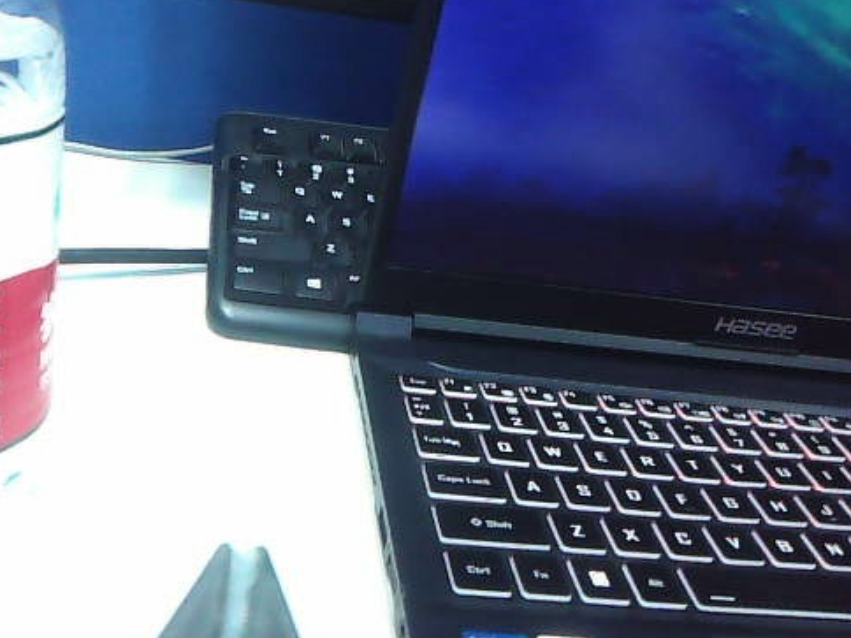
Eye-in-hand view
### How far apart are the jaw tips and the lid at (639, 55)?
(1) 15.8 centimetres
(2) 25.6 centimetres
(2)

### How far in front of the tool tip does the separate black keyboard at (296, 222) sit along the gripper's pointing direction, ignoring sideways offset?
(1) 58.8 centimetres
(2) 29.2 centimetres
(2)

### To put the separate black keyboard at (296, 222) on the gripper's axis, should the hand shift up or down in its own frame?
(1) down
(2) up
(1)

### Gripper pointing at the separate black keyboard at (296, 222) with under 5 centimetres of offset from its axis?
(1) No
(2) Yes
(1)

